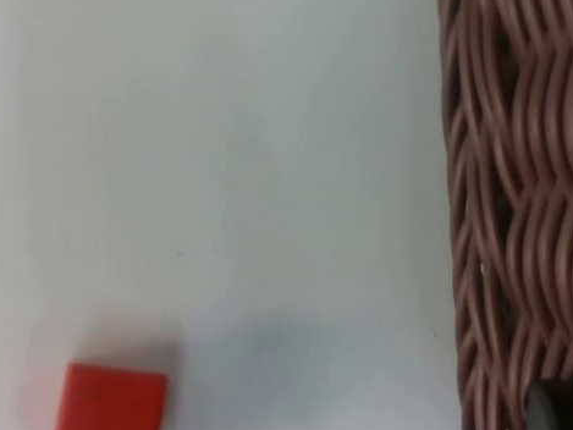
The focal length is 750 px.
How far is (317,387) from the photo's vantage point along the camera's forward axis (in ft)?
0.91

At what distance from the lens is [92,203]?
264mm

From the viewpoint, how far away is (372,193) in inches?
11.82

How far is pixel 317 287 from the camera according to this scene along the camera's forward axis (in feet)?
0.93

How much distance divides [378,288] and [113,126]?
11.7cm

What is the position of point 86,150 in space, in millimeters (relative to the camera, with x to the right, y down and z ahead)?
(-70, -22, 266)

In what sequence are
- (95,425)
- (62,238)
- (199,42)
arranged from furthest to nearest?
1. (199,42)
2. (62,238)
3. (95,425)

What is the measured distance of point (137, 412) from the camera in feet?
0.75

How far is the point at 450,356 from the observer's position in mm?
298

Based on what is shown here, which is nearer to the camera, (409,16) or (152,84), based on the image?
(152,84)

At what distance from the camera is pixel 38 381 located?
248 millimetres

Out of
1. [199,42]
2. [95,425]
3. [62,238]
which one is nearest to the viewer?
[95,425]

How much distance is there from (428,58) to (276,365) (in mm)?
146

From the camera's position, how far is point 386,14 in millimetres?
318

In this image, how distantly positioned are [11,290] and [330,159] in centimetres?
12.6

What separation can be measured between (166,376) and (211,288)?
4.2cm

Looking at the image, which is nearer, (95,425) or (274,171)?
(95,425)

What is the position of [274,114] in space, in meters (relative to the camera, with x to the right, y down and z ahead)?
(-0.005, -0.039, 0.293)

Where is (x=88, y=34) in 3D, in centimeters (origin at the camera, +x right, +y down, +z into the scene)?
(-7.1, -6.4, 27.4)

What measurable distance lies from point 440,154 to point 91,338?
15.8cm

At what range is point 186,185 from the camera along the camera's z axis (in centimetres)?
27.6

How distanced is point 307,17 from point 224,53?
40 mm

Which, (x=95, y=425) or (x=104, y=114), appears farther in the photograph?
(x=104, y=114)
